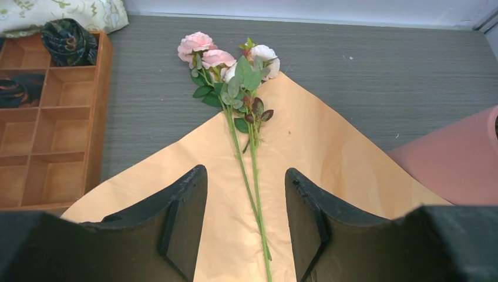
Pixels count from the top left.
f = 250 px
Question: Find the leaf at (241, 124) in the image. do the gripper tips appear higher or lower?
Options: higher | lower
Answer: lower

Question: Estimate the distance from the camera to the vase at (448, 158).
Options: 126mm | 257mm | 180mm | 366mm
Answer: 257mm

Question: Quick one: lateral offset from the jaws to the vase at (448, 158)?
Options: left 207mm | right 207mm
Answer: right 207mm

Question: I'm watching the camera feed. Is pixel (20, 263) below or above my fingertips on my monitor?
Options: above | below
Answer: below

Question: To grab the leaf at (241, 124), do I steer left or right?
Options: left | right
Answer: left

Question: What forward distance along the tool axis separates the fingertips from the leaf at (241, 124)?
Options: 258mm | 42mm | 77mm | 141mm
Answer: 258mm

